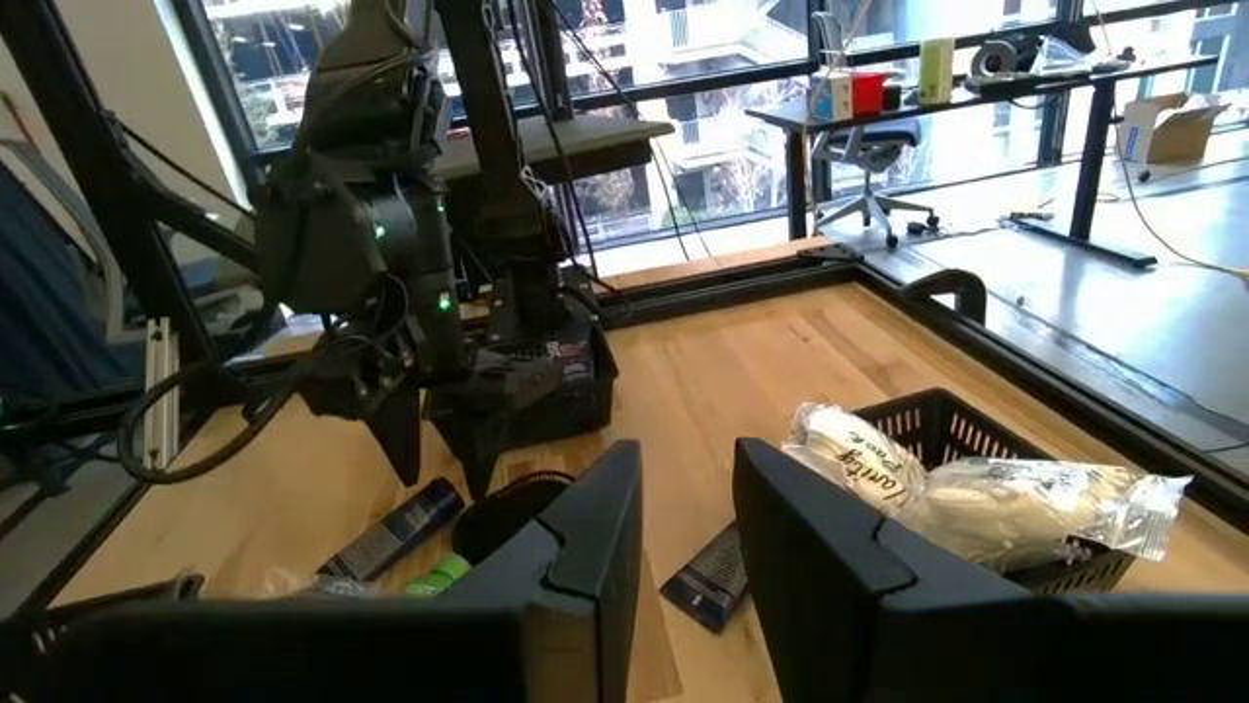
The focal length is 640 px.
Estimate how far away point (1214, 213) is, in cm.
292.4
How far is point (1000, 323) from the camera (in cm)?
233.2
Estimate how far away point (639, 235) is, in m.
3.658
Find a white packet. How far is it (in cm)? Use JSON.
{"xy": [834, 442], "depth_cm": 34.1}
